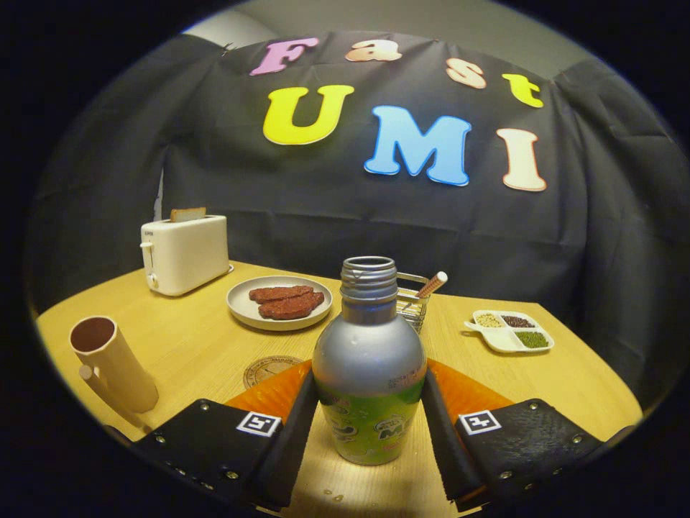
Input: Is the spot at (x=374, y=395) less than 6 centimetres from the camera?
Output: No.
Input: What's the distance between the wooden table @ (x=194, y=346) and the silver bottle @ (x=369, y=359)?
Output: 29.2 centimetres.
Input: What depth would a depth sensor at the camera report for the silver bottle @ (x=369, y=359)?
Output: 9.5 centimetres.
Input: Work out how far the grey plate @ (x=244, y=306) is from the camera's viewpoint.
Output: 38.2 centimetres.
Input: whats closer to the camera the white toaster @ (x=185, y=252) or the round wooden coaster @ (x=268, y=367)
Output: The round wooden coaster.
Input: What's the range from the camera to the wooden table @ (x=194, y=346)?
Output: 26.0 centimetres.
Input: Calculate the distance from the white toaster @ (x=185, y=252) to the grey plate @ (x=244, y=306).
Output: 20.2 centimetres.
